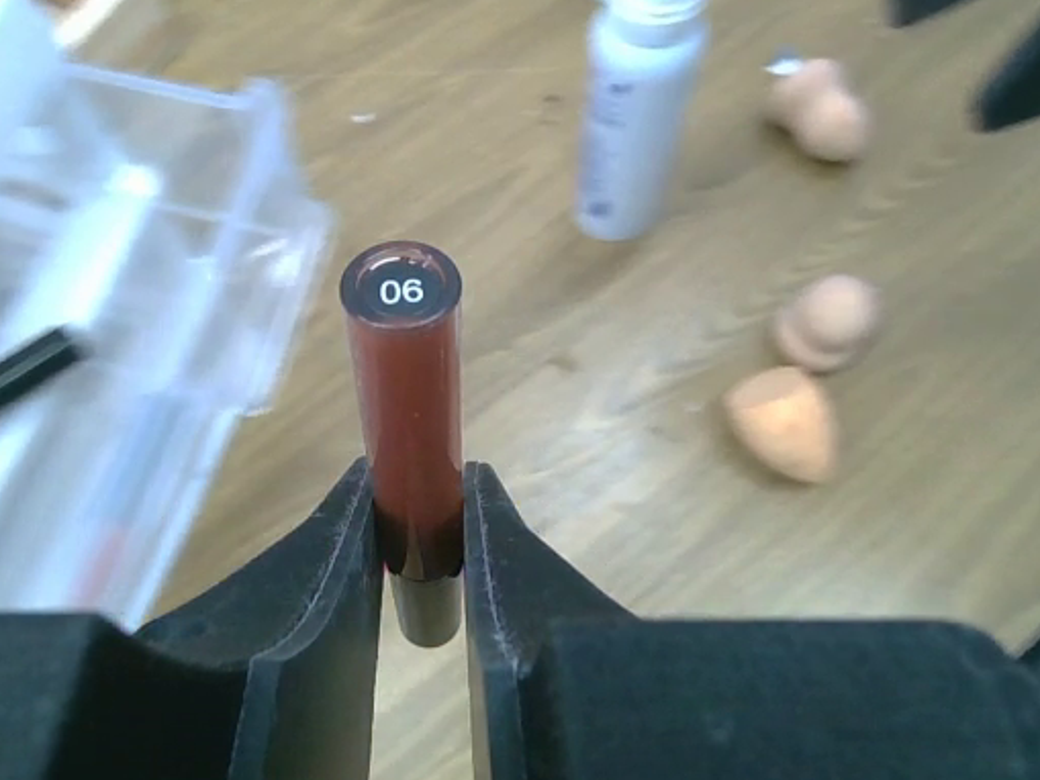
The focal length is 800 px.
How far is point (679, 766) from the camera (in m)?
0.030
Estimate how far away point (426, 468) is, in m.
0.107
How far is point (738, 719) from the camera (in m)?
0.031
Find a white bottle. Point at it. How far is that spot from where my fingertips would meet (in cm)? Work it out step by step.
Where the fingertips would meet: at (426, 480), depth ≈ 14.9 cm
White bottle: at (648, 37), depth ≈ 29.6 cm
Forward = object depth − fingertip depth = 29.6 − 14.9 = 14.7 cm
Right of the fingertips ≈ 7.6 cm
Down from the fingertips ≈ -14.6 cm
Straight-line distance = √(forward² + right² + down²) = √(14.7² + 7.6² + (-14.6)²) = 22.1 cm
